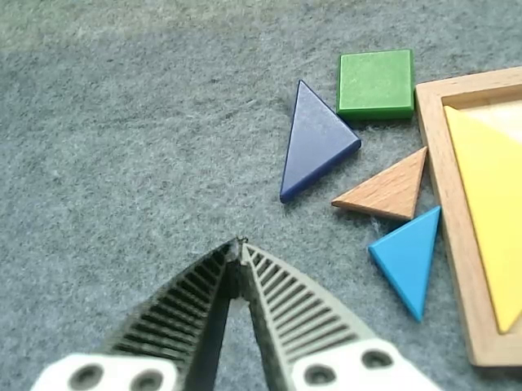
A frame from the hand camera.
Measured across, the green square comes to 3.4 centimeters.
Relative to the camera, the green square sits at a depth of 17.5 centimeters.
Along the camera's viewing axis, the wood-coloured triangle at (387, 193) is 15.6 centimeters out.
A string stretched from the purple triangle at (314, 141) to the green square at (375, 81) would measure 4.1 centimeters.
